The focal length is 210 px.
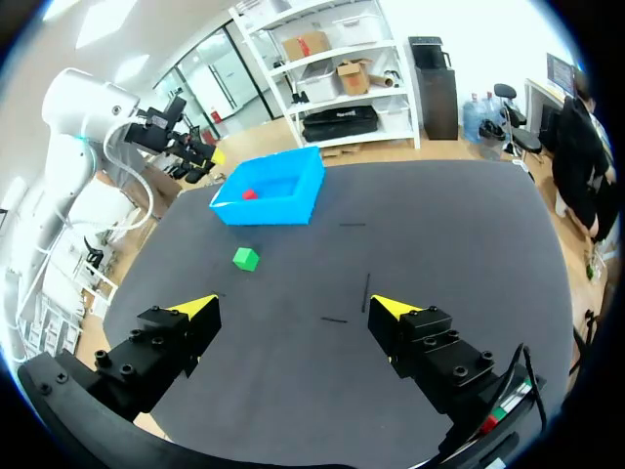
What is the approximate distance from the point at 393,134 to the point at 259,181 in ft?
4.881

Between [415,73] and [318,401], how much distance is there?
2145mm

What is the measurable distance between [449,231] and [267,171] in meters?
0.429

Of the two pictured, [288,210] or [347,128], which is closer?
[288,210]

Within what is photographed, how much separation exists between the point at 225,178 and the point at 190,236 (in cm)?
201.6

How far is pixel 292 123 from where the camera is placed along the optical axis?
1.745 meters

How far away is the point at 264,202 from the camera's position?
36.4 centimetres

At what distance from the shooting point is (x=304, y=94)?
1.555 meters

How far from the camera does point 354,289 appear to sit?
0.887 feet

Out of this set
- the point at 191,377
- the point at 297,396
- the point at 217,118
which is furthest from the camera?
the point at 217,118

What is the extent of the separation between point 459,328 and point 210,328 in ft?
0.862

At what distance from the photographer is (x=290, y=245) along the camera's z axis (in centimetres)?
36.9

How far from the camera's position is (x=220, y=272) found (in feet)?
1.283

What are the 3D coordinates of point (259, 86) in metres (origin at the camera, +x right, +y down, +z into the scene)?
(-0.741, -2.501, 2.989)

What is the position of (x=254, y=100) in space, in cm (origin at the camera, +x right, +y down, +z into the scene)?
(-86.7, -236.8, 324.6)

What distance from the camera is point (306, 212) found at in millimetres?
374

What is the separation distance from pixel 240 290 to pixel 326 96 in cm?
159.9

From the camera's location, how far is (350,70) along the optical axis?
3.718ft

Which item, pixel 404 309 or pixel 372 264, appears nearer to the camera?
pixel 404 309

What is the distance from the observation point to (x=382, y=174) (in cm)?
40.0

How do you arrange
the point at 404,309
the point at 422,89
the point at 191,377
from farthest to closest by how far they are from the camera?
the point at 422,89
the point at 191,377
the point at 404,309

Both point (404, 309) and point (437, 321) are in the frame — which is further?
point (404, 309)

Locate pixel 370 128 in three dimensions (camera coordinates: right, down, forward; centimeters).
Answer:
(61.0, -87.4, 160.1)
